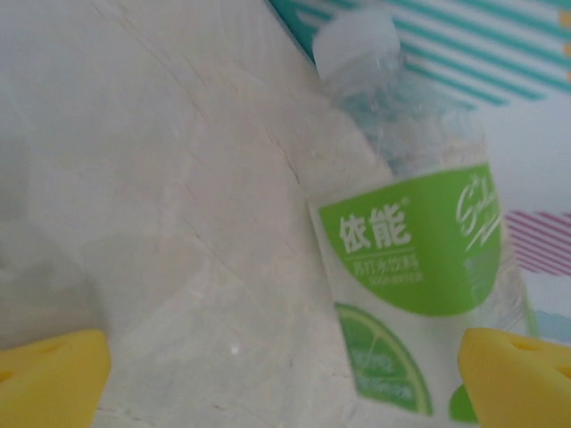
Does the label lie to the right of the claw here? True or false? true
Which object is farther from the gripper's fingertips in 3D space, the bottle or the white cap at (359, 31)? white cap
In image coordinates, must the label move up or down to reach the white cap at (359, 31)? up
